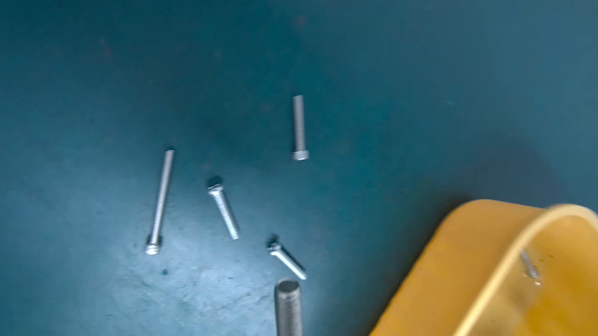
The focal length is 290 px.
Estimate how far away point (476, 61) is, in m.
0.200
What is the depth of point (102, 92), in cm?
14.4
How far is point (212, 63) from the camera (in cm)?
15.5
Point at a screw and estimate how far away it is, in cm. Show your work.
Pixel: (215, 190)
Endpoints: (213, 184), (239, 236)
Apparent size = √((239 - 213)² + (236 - 184)²) = 58 px
True size ≈ 3.3 cm
Distance = focal length · true size / apparent size = 290 · 3.3 / 58 = 16.5 cm
